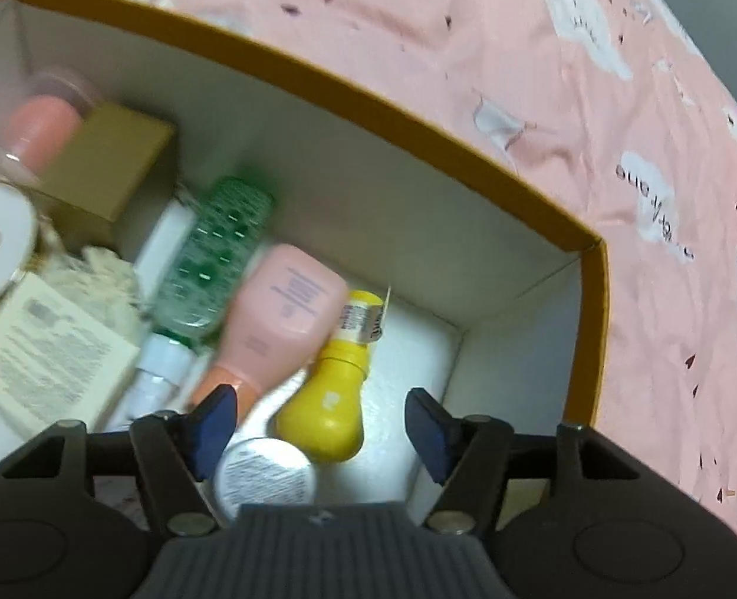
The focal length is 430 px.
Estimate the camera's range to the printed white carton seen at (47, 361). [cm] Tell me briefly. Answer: 14.6 cm or so.
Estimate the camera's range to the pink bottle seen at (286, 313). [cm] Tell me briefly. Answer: 18.0 cm or so.
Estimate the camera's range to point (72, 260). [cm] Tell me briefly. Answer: 17.4 cm or so.
